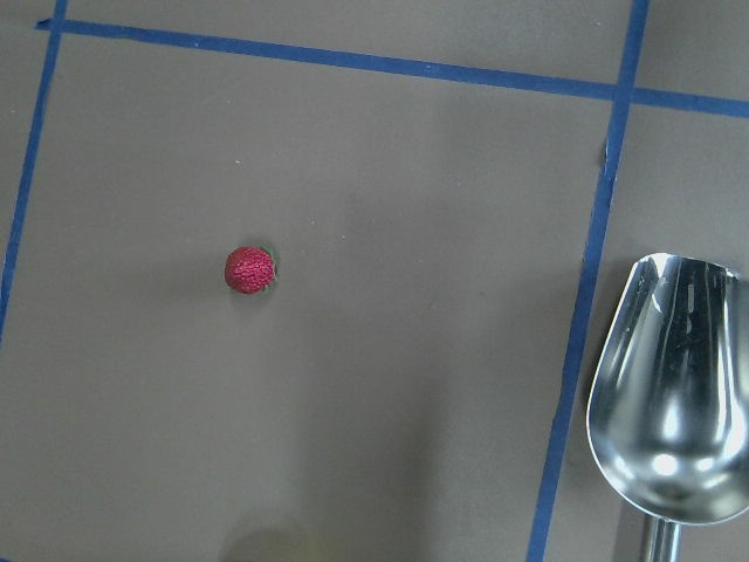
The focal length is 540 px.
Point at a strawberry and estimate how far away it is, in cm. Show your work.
Position in the image: (248, 269)
Opposite edges: (225, 270), (276, 270)
Size in pixels = 276 − 225 = 51 px
Physical size ≈ 3.2 cm
Distance = focal length × physical size ÷ size in pixels = 540 × 3.2 ÷ 51 = 33.9 cm
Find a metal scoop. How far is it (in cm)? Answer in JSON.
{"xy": [680, 397], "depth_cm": 30.2}
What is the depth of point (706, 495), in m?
0.29
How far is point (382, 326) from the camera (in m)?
0.35
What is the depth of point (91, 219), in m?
0.39
